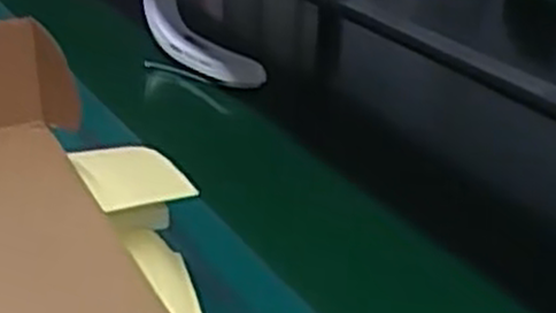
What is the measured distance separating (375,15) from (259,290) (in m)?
0.672

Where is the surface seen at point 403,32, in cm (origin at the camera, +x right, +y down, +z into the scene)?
(15.0, -14.8, 108.7)

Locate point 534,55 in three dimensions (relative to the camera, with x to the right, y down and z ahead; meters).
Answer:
(0.413, -0.162, 1.473)

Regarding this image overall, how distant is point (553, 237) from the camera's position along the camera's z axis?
2.089 meters

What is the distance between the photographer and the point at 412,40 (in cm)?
107.1

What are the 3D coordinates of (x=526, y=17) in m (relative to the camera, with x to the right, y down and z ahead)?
(0.391, -0.219, 1.440)

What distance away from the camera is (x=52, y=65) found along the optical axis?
0.526 m

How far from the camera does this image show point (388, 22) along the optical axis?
1.143 meters

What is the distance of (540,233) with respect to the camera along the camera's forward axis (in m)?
2.104

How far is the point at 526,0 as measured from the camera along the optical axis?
141.3 centimetres

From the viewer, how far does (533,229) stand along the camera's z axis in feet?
6.928

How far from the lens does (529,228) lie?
83.25 inches

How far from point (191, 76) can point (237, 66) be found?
72 mm

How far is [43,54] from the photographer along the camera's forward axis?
1.716 feet
